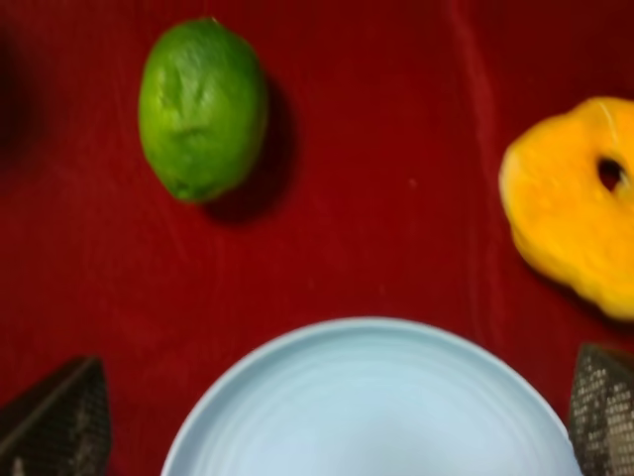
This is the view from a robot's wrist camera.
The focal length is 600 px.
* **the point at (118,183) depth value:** 335 mm
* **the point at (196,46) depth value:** 274 mm
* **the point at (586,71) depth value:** 333 mm
